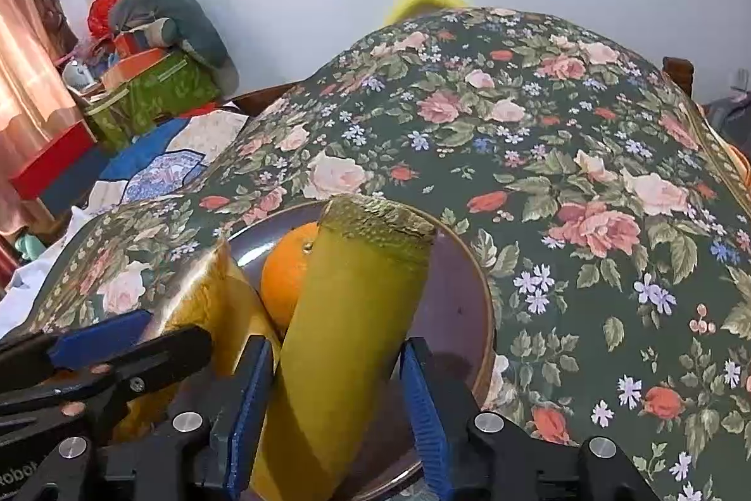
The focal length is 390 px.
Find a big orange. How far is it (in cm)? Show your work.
Pixel: (284, 270)
Edge pixels: (271, 317), (296, 228)
Size in the image = sqrt((296 - 271)^2 + (317 - 228)^2) = 92 px
Actual size: about 4.7 cm
Depth = focal length * actual size / size in the image = 390 * 4.7 / 92 = 19.9 cm
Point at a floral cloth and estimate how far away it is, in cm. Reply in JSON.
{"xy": [653, 324], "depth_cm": 14.8}
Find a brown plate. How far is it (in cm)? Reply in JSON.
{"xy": [453, 318], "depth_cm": 18.1}
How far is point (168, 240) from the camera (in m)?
0.320
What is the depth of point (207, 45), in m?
1.435
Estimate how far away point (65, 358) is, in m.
0.148
